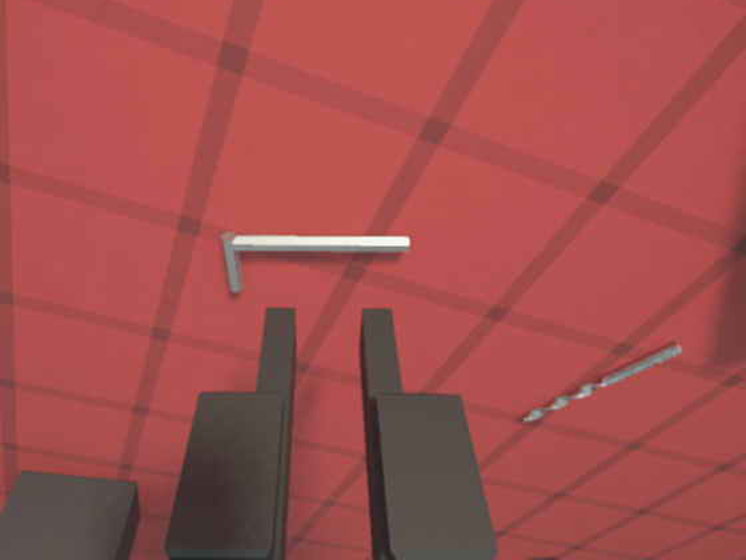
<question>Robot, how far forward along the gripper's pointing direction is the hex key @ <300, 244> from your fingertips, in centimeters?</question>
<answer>The gripper's remaining advance to be level with the hex key @ <300, 244> is 3.4 cm.</answer>
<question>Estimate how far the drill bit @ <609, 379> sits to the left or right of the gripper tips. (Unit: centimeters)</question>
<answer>The side offset from the fingertips to the drill bit @ <609, 379> works out to 11.8 cm to the right.</answer>
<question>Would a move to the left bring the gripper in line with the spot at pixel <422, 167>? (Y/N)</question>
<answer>N</answer>
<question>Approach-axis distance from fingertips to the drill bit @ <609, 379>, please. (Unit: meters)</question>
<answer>To be level with the drill bit @ <609, 379>, the gripper must still advance 0.034 m.</answer>
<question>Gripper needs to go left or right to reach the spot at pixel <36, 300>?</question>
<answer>To grasp the spot at pixel <36, 300>, the jaws have to slide left.</answer>
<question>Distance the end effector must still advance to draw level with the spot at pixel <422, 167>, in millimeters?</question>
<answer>Depth-wise, along the approach, the spot at pixel <422, 167> lies in front of the fingers by 38 mm.</answer>
